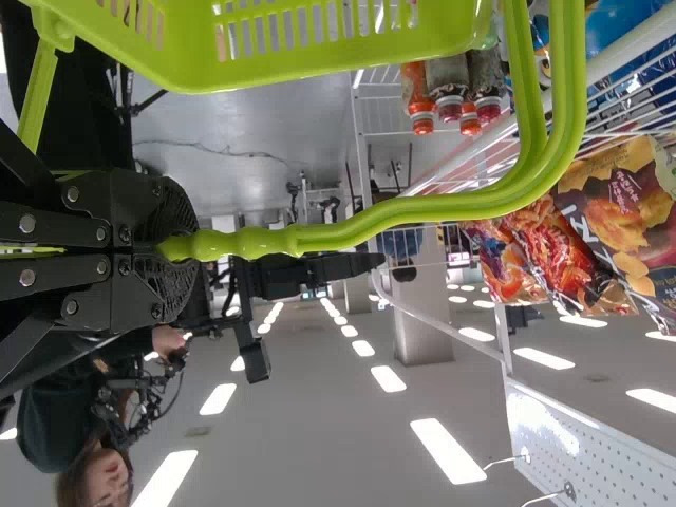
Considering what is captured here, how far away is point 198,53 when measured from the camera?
0.288 meters

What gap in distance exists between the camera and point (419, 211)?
0.520 feet

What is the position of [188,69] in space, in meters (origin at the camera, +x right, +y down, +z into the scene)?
(-0.103, -0.125, 0.285)

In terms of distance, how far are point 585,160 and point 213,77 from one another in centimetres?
49.4

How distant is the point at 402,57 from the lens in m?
0.279

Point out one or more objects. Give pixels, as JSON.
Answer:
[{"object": "basket handle", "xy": [350, 230]}]

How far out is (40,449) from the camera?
1.083 m

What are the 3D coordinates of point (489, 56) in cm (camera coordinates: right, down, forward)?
(24.5, -31.1, 66.3)

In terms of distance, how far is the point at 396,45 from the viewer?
277 millimetres

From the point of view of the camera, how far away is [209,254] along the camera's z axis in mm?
169

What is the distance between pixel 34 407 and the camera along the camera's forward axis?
3.547 ft

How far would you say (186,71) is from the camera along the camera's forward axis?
0.284 m
